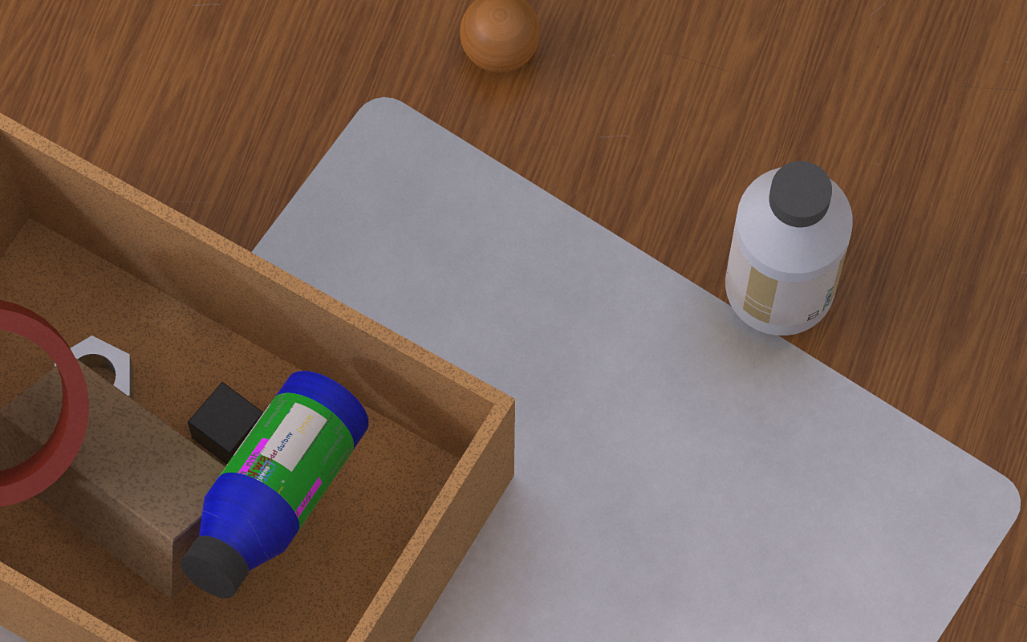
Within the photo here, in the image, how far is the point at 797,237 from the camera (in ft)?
5.278

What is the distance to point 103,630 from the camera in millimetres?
1524

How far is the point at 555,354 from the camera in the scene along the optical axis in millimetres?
1701

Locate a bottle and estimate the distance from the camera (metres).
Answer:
(788, 249), 1.613 metres

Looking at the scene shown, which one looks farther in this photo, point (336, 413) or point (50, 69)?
point (50, 69)

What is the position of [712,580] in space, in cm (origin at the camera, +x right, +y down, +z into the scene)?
(10.1, 13.2, 165.8)

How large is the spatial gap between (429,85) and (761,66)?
17.9 cm

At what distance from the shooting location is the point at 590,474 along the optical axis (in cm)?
167.8

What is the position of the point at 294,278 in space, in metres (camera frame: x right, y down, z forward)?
(-0.107, -0.020, 1.586)

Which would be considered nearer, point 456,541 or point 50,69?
point 456,541

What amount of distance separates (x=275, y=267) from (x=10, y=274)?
193 mm

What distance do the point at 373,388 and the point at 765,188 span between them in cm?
22.2

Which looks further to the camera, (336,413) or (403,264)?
(403,264)

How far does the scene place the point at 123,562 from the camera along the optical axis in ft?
5.290

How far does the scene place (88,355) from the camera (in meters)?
1.677

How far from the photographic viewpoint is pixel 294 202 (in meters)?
1.730

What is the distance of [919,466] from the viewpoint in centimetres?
168.0

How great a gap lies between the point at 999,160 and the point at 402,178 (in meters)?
0.319
